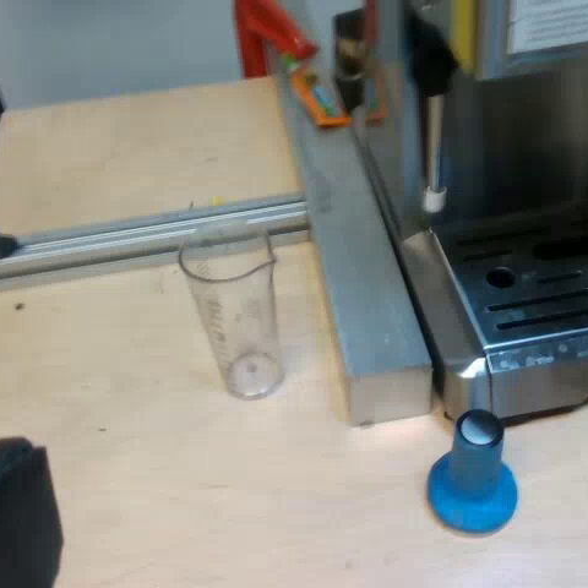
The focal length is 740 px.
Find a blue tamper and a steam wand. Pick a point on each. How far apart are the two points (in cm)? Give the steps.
Blue tamper: pixel (473, 472), depth ≈ 38.1 cm
Steam wand: pixel (434, 135), depth ≈ 44.9 cm
Offset across the image ≈ 18.9 cm
Depth offset = 44.9 - 38.1 = 6.8 cm
Straight-line distance = √(offset across the image² + depth offset²) = √(18.9² + 6.8²) = 20.1 cm
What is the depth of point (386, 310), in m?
0.461
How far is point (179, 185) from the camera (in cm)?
65.4
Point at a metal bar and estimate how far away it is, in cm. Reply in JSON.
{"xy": [363, 282], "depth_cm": 48.1}
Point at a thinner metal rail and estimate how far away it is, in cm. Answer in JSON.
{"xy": [118, 239], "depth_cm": 56.7}
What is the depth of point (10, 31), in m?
1.183
